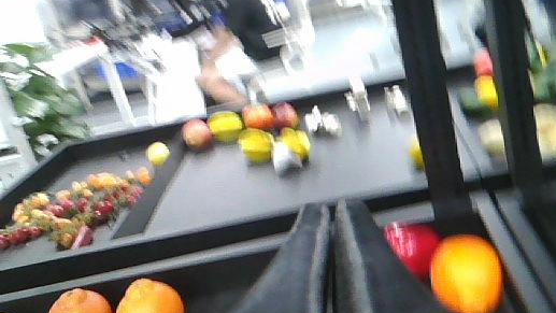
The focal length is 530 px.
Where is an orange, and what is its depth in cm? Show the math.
Pixel: (465, 274)
Edge pixels: (430, 279), (502, 279)
Size in the image = 502 - 430 = 72 px
Physical size ≈ 9.1 cm
Depth = focal length · physical size / size in the image = 530 · 9.1 / 72 = 67.0 cm
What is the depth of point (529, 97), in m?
0.664
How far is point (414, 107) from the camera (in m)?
0.815
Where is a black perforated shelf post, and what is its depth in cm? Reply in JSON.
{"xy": [425, 53], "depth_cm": 78.6}
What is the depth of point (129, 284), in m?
0.878
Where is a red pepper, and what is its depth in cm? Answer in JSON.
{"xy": [411, 242], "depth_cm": 79.3}
